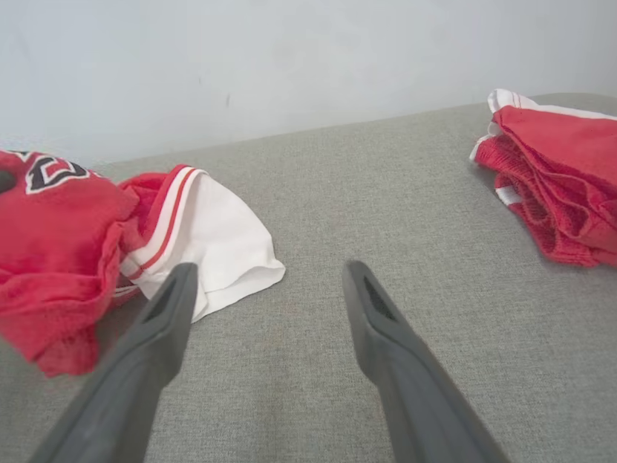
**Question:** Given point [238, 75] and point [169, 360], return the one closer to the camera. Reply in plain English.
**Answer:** In the comparison between point [238, 75] and point [169, 360], the closer to the camera is point [169, 360].

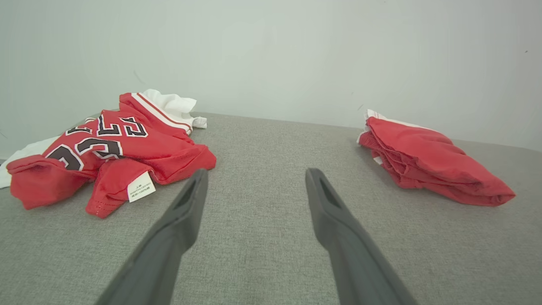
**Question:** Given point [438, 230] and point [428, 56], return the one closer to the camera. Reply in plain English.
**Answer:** In the comparison between point [438, 230] and point [428, 56], the closer to the camera is point [438, 230].

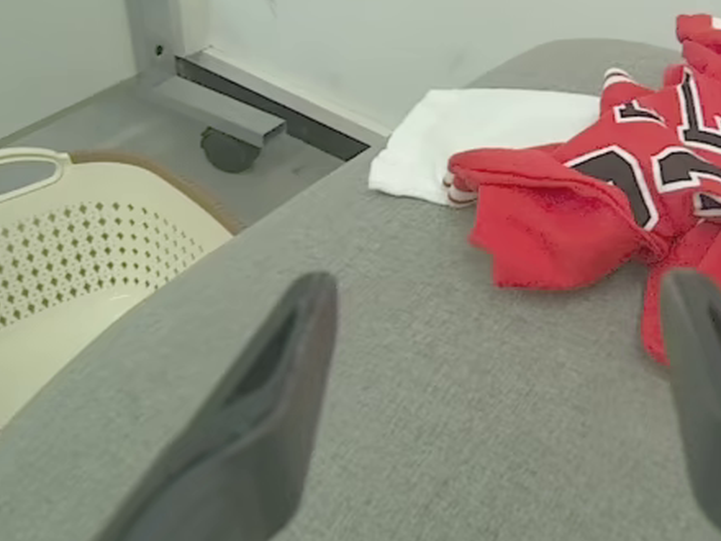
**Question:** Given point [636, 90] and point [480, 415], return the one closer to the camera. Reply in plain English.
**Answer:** In the comparison between point [636, 90] and point [480, 415], the closer to the camera is point [480, 415].

